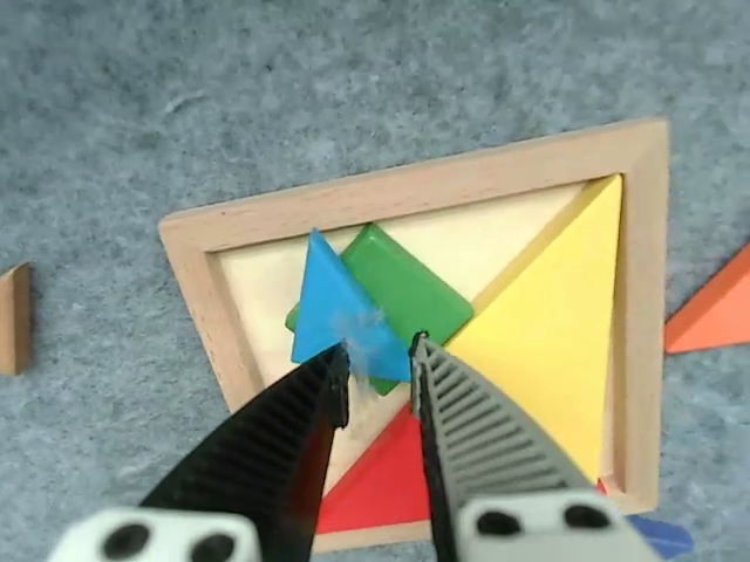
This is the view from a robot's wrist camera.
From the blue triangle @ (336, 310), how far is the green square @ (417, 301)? approx 2.1cm
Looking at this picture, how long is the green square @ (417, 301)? Roughly 3.6cm.
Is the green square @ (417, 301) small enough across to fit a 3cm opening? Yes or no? Yes
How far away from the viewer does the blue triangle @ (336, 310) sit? It's 12.8cm away.
